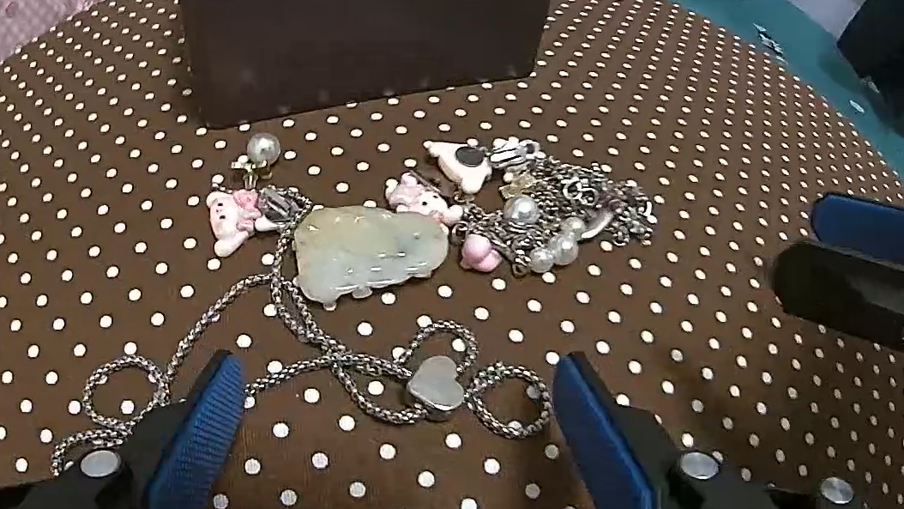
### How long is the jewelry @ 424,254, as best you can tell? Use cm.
It measures roughly 4.3 centimetres.

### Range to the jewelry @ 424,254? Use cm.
Roughly 14.7 centimetres from the viewpoint.

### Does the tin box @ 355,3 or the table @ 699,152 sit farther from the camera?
The table is the more distant one.

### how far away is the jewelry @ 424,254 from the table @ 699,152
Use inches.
About 5.6 inches apart.

